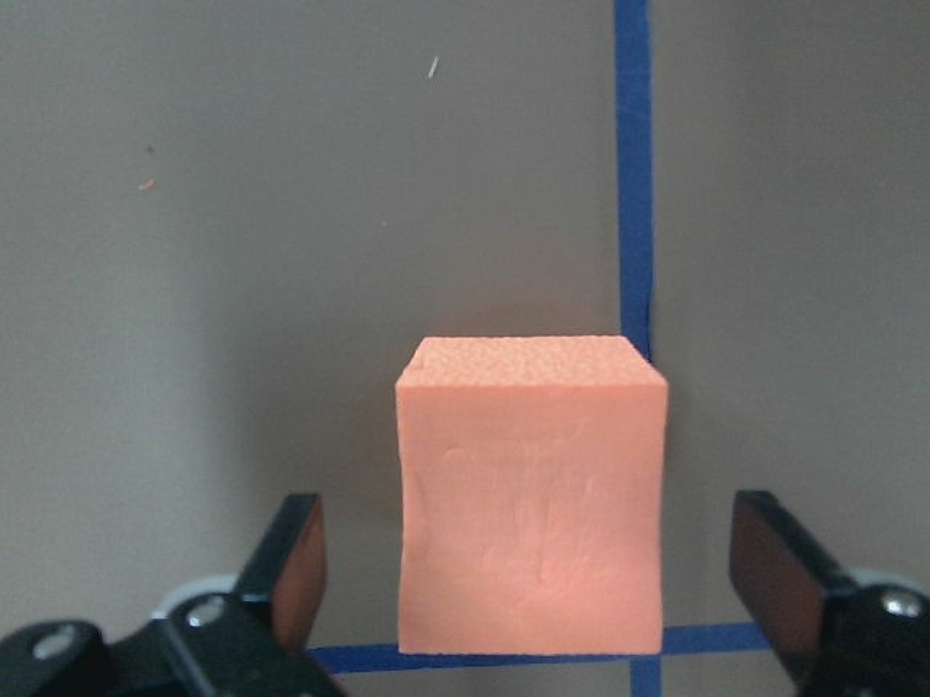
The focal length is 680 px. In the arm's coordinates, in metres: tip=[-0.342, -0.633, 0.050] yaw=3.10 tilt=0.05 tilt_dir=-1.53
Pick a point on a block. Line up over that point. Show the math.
Block: at (531, 436)
Where the gripper would land: (525, 511)
Error right in the picture ≈ 0.001 m
Error up in the picture ≈ 0.022 m
Picture right, in the arm's axes = (cos(yaw), sin(yaw)) = (cos(3.10), sin(3.10)) = (-0.999, 0.042)
Picture up, in the arm's axes = (-sin(yaw), cos(yaw)) = (-0.042, -0.999)
Move = error right · picture right + error up · picture up = 0.001 · (-0.999, 0.042) + 0.022 · (-0.042, -0.999) = (-0.002, -0.022) m
Goal = tip + move = (-0.342, -0.633) + (-0.002, -0.022) = (-0.344, -0.655) m
Distance to move = √((-0.002)² + (-0.022)²) = 0.022 m
Lined up to begin with (within 0.02 m)? 0.022 ≥ 0.02, so no
